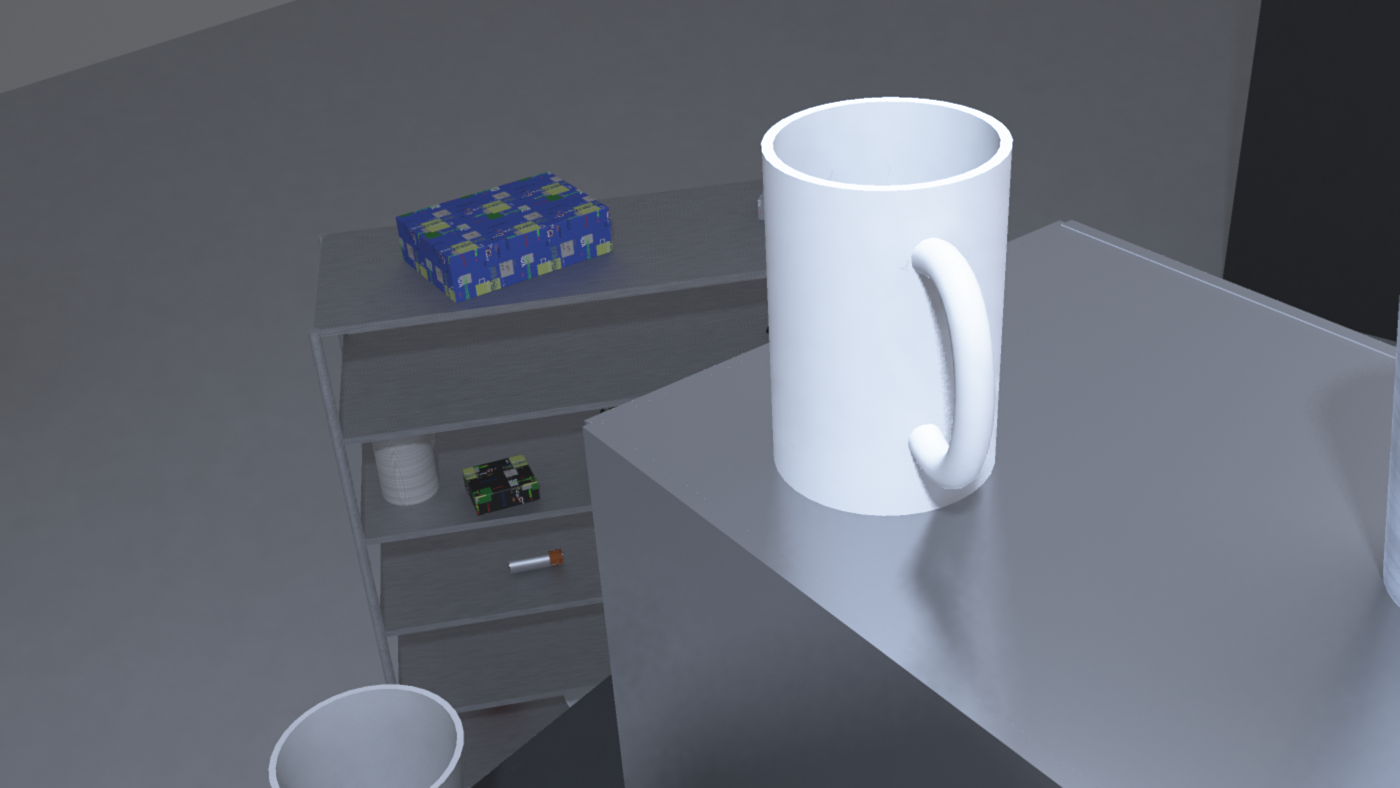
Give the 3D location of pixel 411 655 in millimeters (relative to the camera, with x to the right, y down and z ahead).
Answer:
(-398, 361, 2031)

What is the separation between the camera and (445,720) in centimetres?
67.3

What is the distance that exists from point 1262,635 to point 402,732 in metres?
0.441

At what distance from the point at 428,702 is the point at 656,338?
1.210 metres

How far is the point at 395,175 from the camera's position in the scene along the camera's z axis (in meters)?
3.946

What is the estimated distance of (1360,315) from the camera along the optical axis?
2918mm

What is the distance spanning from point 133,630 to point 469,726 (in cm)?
63.4

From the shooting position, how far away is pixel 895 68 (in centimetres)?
444.7

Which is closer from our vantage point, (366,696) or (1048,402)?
(1048,402)

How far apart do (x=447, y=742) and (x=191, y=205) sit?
11.348ft

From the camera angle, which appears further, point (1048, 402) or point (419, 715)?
point (419, 715)

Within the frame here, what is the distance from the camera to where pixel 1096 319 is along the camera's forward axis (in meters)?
0.511

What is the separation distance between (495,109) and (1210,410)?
4.048m

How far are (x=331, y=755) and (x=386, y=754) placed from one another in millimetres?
26

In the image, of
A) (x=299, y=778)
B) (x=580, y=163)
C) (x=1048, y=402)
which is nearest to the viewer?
(x=1048, y=402)

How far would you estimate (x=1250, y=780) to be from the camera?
1.073 ft

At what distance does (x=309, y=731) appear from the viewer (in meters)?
0.673

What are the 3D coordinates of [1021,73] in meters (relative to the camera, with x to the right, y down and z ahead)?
(0.948, -0.945, 4.344)

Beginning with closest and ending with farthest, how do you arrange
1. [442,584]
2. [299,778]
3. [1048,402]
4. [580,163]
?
[1048,402], [299,778], [442,584], [580,163]

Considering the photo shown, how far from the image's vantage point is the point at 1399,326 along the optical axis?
34.7cm

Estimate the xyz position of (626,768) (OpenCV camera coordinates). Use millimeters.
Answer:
(-27, 138, 544)

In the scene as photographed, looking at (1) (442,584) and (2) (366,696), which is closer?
(2) (366,696)

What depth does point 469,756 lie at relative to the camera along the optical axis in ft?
6.758
